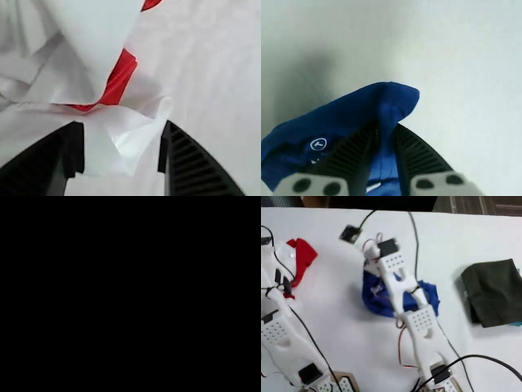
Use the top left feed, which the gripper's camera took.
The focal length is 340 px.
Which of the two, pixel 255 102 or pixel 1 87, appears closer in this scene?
pixel 1 87

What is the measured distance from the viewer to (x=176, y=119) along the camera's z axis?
0.602 ft

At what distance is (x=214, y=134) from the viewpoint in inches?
7.51

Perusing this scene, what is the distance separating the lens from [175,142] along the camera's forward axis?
120 millimetres

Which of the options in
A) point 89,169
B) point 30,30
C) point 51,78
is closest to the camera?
point 30,30

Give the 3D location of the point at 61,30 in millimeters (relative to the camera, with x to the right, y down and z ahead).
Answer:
(-19, -19, 93)

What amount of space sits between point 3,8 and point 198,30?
97mm

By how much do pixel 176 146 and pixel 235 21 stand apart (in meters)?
0.075

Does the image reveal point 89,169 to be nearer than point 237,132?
Yes

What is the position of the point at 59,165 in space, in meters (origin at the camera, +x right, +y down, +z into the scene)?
(-0.022, 0.021, 0.107)

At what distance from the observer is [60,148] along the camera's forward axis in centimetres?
11.3

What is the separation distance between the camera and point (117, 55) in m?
0.118

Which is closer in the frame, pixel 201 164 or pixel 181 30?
pixel 201 164

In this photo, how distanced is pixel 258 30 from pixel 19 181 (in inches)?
4.95

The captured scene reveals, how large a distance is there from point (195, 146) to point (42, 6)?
0.065 metres

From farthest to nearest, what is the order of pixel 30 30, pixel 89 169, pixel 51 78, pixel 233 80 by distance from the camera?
pixel 233 80, pixel 89 169, pixel 51 78, pixel 30 30

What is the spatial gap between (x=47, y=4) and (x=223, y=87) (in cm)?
11.4

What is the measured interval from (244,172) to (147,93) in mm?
78

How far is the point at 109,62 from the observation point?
114 millimetres

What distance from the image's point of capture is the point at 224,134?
7.52 inches

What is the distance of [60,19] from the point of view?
90 millimetres

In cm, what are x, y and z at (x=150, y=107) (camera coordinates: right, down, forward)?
(1.0, 0.4, 17.1)

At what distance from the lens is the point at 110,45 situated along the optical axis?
0.110 m
